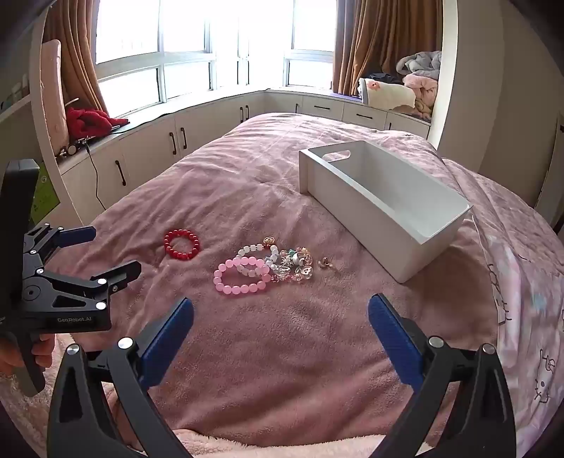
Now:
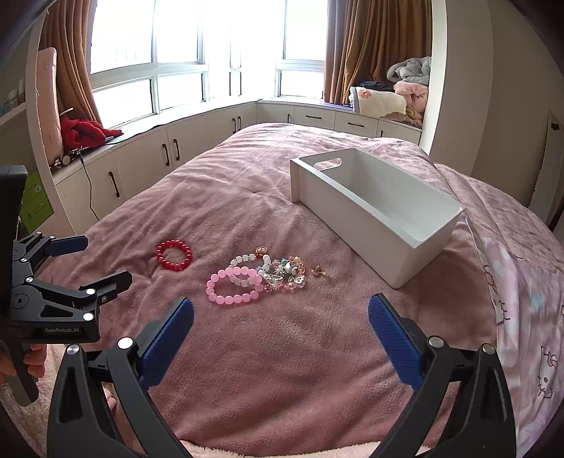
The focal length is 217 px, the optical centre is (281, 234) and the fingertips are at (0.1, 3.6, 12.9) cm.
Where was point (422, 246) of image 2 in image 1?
[428, 242]
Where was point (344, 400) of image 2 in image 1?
[347, 392]
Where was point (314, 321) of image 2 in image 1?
[320, 312]
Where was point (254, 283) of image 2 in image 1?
[262, 273]
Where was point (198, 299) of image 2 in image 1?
[205, 288]
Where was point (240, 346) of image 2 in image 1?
[247, 336]
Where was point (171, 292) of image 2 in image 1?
[179, 282]
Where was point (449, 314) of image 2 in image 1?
[452, 311]
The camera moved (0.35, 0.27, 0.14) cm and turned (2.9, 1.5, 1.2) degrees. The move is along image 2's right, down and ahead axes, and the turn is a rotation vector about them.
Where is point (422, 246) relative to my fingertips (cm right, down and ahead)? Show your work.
Same point in image 1: (428, 242)
Lens distortion: too large to triangulate
Depth by eye ≈ 22.1 cm
Right of the camera ≈ 16.9 cm
Down from the camera ≈ 1.5 cm
From the fingertips = (right, down, depth) − fingertips = (16.9, 1.5, 22.1) − (0.1, 3.6, 12.9) = (16.8, -2.1, 9.2) cm
Would closing now pinch that exact spot? no
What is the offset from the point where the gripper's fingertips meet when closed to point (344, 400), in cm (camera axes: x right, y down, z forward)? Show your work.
Same point in image 1: (347, 392)
Lens distortion: too large to triangulate
Depth by eye ≈ 17.1 cm
Right of the camera ≈ 6.6 cm
Down from the camera ≈ 17.5 cm
From the fingertips = (right, down, depth) − fingertips = (6.6, 17.5, 17.1) − (0.1, 3.6, 12.9) = (6.5, 13.9, 4.2) cm
Would closing now pinch that exact spot? no
